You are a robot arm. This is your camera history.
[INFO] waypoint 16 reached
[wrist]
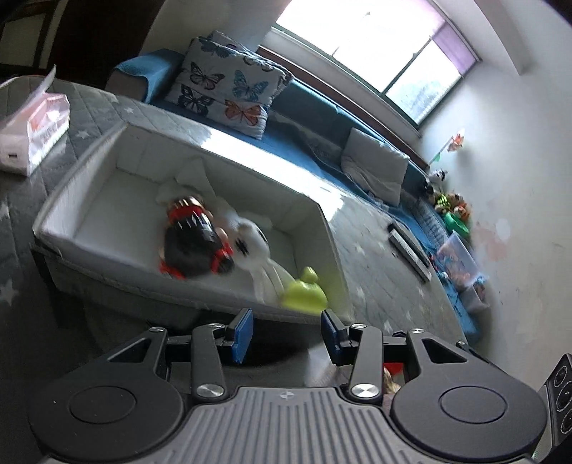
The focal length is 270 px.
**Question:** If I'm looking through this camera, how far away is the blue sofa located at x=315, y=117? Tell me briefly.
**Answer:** I'd estimate 171.8 cm.

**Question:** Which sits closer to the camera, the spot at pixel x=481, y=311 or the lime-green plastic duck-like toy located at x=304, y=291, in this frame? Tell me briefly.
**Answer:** The lime-green plastic duck-like toy located at x=304, y=291 sits closer.

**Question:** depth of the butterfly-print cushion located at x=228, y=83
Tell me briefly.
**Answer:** It's about 123.9 cm away.

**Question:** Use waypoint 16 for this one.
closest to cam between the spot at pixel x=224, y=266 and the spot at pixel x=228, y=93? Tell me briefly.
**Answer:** The spot at pixel x=224, y=266 is in front.

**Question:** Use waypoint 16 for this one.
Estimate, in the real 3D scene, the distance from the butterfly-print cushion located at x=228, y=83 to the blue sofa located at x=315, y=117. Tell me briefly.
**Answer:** Close to 70.6 cm.

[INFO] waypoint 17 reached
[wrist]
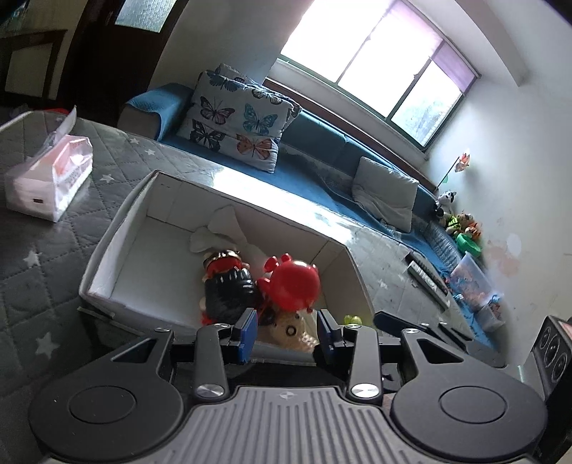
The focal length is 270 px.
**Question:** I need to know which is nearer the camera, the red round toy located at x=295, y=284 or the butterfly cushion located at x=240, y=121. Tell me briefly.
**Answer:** It's the red round toy.

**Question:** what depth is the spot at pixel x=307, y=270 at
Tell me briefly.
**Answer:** It's roughly 24.3 cm from the lens.

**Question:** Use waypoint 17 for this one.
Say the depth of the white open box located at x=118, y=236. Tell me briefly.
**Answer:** Around 19.3 cm.

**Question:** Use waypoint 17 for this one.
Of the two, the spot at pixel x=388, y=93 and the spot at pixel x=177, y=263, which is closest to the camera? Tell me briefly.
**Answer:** The spot at pixel x=177, y=263 is nearer.

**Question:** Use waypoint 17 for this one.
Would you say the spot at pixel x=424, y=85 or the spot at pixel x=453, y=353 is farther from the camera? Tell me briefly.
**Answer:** My answer is the spot at pixel x=424, y=85.

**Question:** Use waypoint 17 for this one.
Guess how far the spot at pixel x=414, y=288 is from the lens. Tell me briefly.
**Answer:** The camera is 57.2 cm from the spot at pixel x=414, y=288.

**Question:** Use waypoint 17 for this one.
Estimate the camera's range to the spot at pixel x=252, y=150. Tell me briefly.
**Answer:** Close to 142.1 cm.

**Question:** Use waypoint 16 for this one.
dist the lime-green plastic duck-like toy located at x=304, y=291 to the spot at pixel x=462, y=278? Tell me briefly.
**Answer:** 187.0 cm

